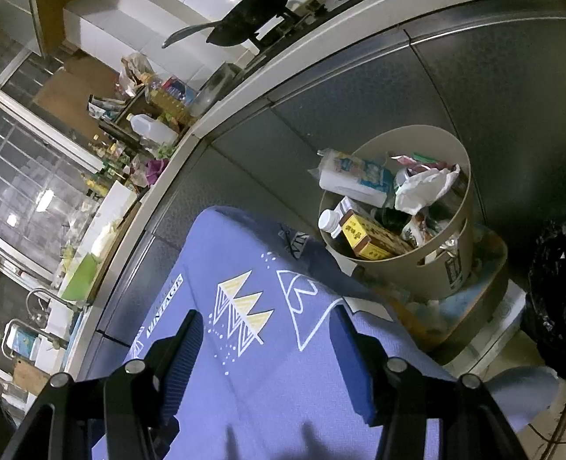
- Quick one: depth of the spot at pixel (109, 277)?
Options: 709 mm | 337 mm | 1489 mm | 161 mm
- 709 mm
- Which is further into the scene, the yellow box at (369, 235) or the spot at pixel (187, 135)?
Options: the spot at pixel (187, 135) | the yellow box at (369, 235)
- the spot at pixel (187, 135)
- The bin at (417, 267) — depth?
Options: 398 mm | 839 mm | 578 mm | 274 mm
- 274 mm
